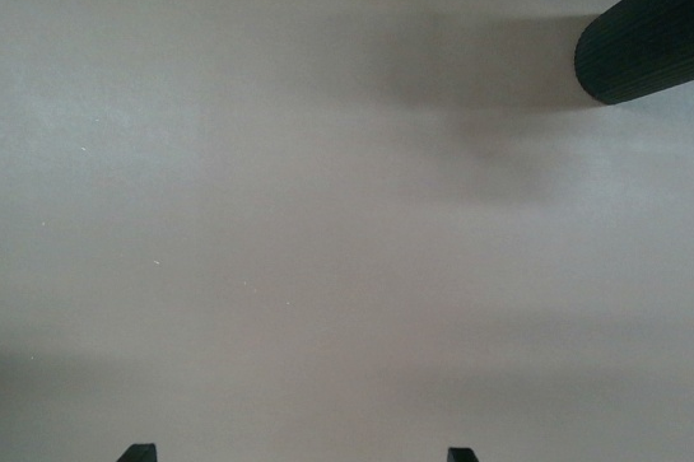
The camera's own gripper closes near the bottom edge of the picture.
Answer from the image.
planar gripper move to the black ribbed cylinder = right 0.268 meters, then up 0.222 meters
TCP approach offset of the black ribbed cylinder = 0.232 meters
